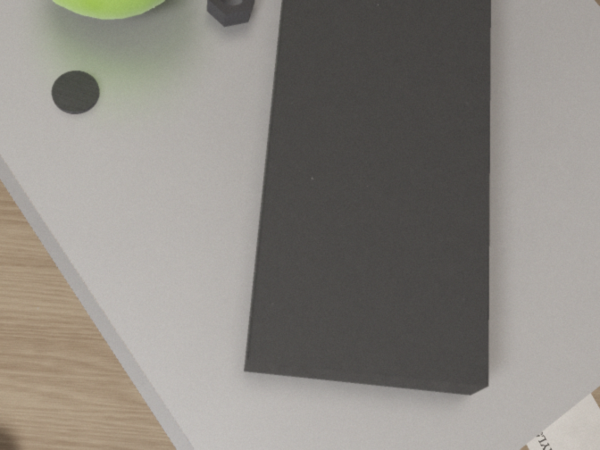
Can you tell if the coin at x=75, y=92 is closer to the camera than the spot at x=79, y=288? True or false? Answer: true
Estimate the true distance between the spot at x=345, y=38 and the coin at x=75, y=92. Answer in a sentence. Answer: The spot at x=345, y=38 and the coin at x=75, y=92 sit about 11.5 cm from each other.
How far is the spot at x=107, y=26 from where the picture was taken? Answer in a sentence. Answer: The spot at x=107, y=26 lies at roughly 37.8 cm from the camera.
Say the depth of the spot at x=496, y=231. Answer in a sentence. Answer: From the lens, the spot at x=496, y=231 is about 36.6 cm away.
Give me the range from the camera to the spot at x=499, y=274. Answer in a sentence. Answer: The depth at the spot at x=499, y=274 is 35.9 cm.
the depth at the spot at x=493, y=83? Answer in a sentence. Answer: Judging by eye, the spot at x=493, y=83 is 38.9 cm from the camera.
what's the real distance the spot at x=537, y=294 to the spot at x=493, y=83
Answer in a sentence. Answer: The distance from the spot at x=537, y=294 to the spot at x=493, y=83 is 9.7 cm.
